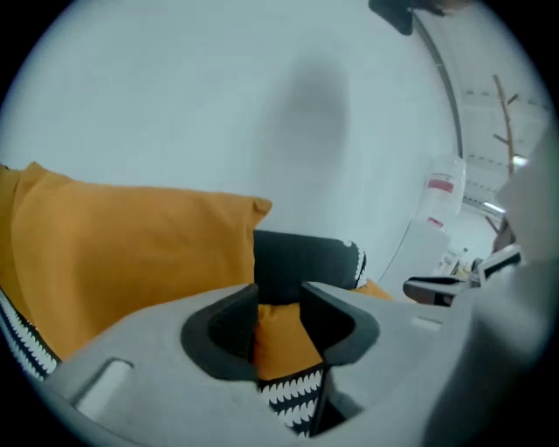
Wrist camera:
<question>distance camera the point at <365, 163>
Use metres. Round it. Answer in JSON.</question>
<answer>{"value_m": 0.35}</answer>
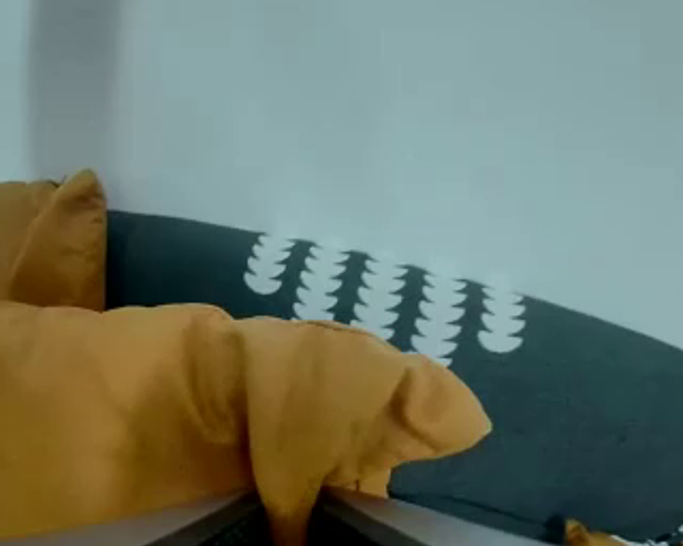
<question>distance camera the point at <579, 325>
Use metres. Round it. Answer in JSON.</question>
<answer>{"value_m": 0.32}</answer>
